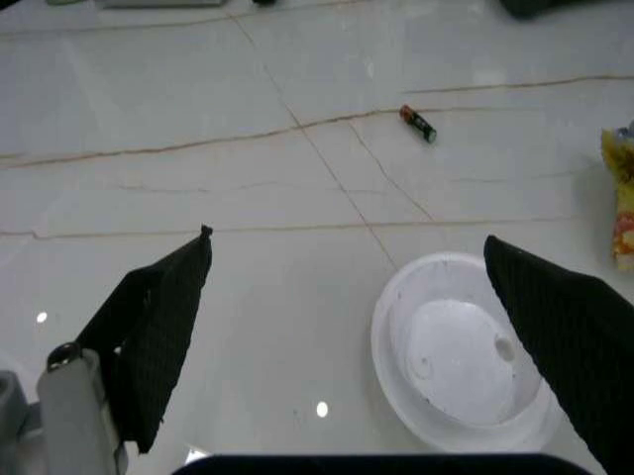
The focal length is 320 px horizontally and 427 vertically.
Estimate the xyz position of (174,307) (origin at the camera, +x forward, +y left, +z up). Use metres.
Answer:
(0.090, 0.040, -0.015)

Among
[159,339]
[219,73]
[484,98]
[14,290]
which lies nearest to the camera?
[159,339]

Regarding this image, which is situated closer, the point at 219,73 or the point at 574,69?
the point at 574,69

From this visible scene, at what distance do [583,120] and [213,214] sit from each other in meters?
0.34

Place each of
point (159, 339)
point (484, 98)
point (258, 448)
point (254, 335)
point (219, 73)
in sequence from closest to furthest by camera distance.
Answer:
point (159, 339) < point (258, 448) < point (254, 335) < point (484, 98) < point (219, 73)

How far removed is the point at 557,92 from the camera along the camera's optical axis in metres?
0.31

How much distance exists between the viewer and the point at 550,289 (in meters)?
0.09

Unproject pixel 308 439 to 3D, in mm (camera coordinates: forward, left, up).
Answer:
(171, 3, -82)

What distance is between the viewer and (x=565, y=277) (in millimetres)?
85

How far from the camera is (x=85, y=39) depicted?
58.0 centimetres

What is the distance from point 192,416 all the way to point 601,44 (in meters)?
0.48

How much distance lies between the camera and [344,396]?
0.592ft

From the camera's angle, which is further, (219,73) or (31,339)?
(219,73)

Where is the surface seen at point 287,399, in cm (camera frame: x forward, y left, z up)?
(18.4, 1.5, -7.0)

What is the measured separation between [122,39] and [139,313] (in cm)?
62.3

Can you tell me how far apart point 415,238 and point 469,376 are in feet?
0.27

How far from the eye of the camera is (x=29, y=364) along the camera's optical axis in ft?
0.72

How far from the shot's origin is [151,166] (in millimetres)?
330

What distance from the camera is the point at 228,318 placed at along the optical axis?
0.718ft

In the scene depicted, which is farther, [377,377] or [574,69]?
[574,69]

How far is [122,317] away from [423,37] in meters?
0.44

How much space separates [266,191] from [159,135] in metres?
0.16

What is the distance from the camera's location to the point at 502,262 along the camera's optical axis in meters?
0.10
